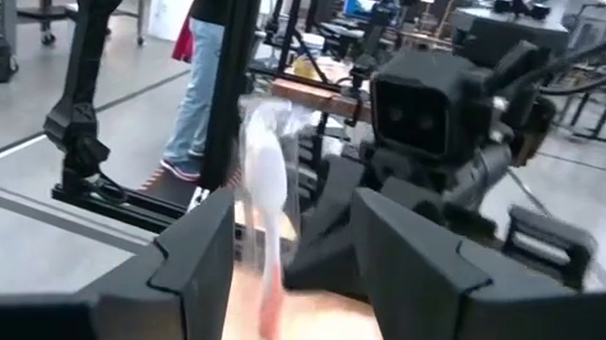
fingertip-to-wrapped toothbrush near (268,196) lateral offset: Left 7 mm
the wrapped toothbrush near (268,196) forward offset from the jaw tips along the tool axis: 35 mm
